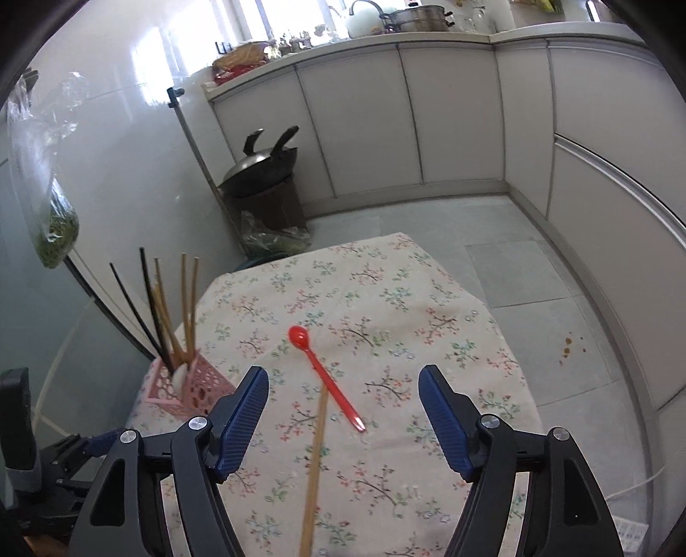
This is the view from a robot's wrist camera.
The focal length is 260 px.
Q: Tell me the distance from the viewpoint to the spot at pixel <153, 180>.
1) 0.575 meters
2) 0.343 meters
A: 1
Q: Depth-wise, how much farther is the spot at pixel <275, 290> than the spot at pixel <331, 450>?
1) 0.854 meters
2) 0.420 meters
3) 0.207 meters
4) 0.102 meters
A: 3
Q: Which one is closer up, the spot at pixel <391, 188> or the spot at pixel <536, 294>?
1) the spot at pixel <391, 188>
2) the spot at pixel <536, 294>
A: 2
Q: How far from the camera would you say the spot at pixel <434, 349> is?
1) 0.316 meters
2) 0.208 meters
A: 1
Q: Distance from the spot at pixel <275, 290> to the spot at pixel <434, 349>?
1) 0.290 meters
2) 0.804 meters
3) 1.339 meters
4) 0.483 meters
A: 1
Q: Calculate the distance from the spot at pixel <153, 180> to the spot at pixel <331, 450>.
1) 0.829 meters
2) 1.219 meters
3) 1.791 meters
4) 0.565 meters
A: 1
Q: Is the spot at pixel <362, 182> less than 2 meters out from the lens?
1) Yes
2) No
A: 1
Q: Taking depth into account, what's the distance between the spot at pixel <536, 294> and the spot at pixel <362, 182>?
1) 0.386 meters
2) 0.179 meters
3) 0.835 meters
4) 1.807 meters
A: 3
